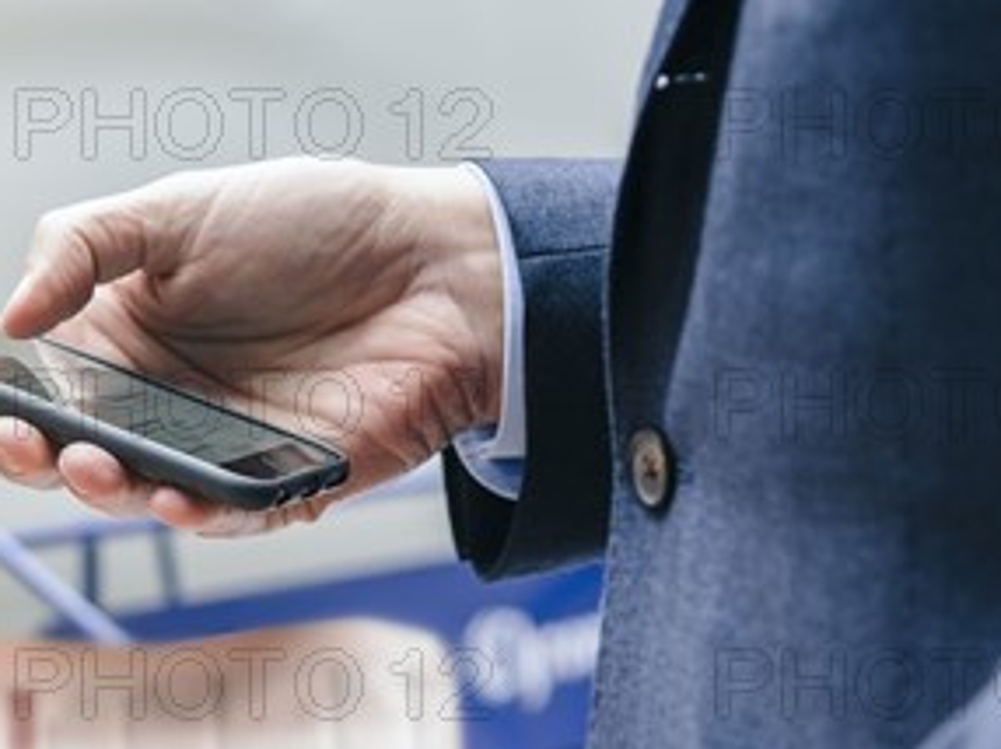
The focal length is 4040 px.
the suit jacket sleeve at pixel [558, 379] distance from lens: 113.4 cm.
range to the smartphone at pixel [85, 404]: 107.1 cm.
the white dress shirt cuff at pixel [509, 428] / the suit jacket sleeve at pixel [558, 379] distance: 2.3 cm.
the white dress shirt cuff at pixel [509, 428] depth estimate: 114.9 cm.
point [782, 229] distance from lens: 90.2 cm.
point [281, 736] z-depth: 98.2 cm.
